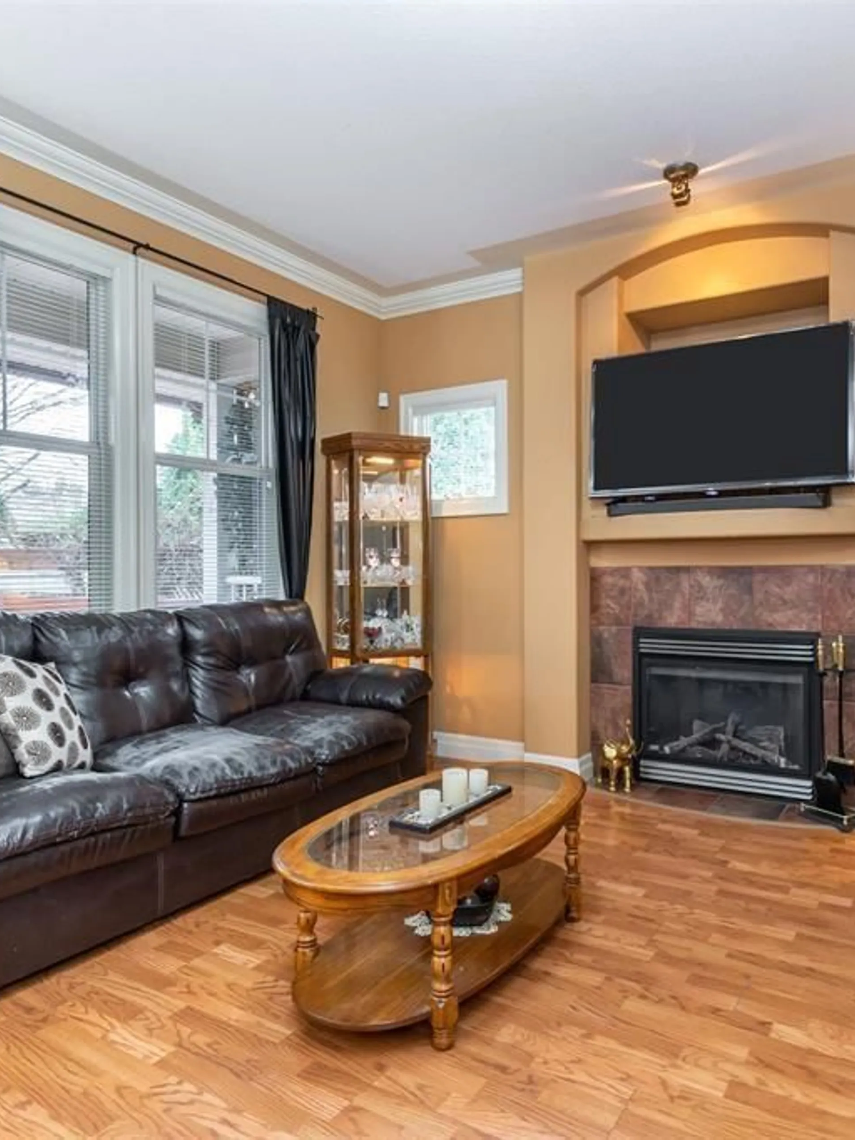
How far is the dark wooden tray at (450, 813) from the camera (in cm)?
219.7
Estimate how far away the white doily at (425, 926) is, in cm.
233.2
